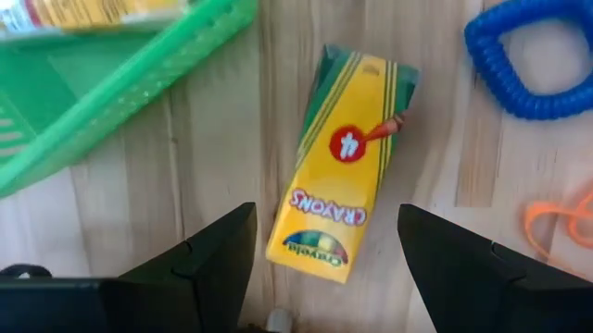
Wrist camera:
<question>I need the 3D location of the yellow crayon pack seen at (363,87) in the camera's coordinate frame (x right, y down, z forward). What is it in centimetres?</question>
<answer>2.5, -3.1, 11.4</answer>
